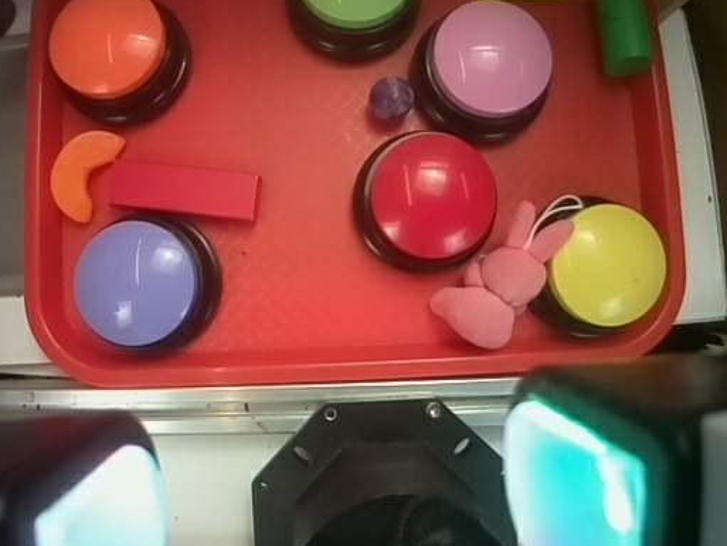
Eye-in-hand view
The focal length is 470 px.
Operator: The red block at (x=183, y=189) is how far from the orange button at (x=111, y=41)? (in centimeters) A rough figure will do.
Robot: 9cm
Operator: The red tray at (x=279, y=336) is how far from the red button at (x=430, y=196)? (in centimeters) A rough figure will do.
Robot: 12cm
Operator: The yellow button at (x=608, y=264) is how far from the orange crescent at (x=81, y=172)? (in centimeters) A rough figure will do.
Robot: 32cm
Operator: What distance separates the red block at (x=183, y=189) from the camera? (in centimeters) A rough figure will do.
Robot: 28cm
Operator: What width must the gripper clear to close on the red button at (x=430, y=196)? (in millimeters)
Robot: 84mm
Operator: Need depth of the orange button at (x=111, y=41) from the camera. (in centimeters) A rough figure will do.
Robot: 26cm
